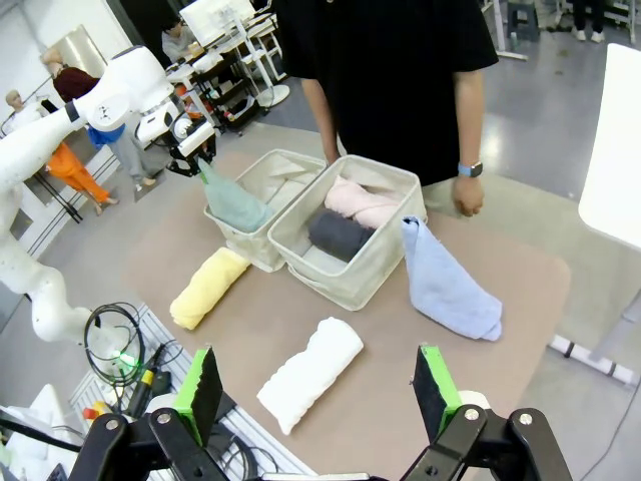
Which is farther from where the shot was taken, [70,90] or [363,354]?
[70,90]

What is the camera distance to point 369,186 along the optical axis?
0.853 m

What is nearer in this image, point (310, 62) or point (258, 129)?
point (310, 62)

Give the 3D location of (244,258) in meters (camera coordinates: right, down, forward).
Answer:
(-0.194, 0.028, 0.923)

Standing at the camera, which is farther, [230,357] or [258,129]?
[258,129]

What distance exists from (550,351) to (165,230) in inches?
63.98

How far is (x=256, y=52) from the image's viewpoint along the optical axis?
312.4cm

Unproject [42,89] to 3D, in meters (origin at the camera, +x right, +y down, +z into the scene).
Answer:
(-2.998, -1.697, 2.843)

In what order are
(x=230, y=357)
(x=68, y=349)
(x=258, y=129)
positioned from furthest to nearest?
(x=258, y=129)
(x=68, y=349)
(x=230, y=357)

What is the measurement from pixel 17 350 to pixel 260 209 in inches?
137.55

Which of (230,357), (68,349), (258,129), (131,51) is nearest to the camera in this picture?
(131,51)

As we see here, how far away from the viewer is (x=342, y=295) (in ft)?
2.285

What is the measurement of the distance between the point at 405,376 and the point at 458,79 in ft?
2.017

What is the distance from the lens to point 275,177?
103.6 centimetres

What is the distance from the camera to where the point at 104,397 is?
3.158 feet

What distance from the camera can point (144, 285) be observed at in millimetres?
1021

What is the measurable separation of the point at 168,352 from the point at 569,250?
1.831 metres

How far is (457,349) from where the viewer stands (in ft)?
2.007

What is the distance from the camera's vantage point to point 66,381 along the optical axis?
2.126 meters

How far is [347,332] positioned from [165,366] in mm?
661

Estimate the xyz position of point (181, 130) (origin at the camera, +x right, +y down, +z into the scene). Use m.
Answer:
(-0.263, -0.221, 0.636)

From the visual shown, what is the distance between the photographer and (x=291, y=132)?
2946 mm

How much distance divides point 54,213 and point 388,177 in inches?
158.01
